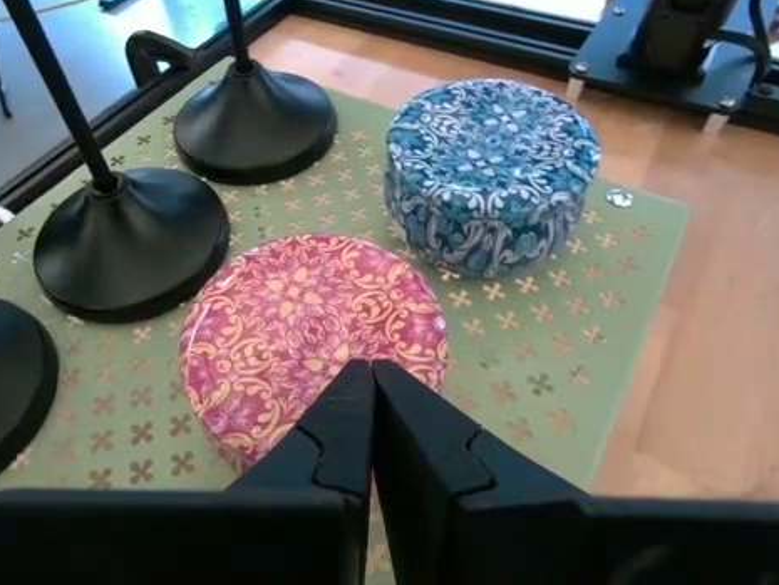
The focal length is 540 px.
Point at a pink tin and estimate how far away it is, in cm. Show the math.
Pixel: (312, 324)
Opposite edges: (184, 383), (428, 285)
Apparent size = √((428 − 184)² + (383 − 285)²) = 263 px
True size ≈ 6.1 cm
Depth = focal length × true size / apparent size = 540 × 6.1 / 263 = 12.5 cm
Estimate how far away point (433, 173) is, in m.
0.155
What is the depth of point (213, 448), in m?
0.151
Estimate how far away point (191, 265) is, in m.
0.180
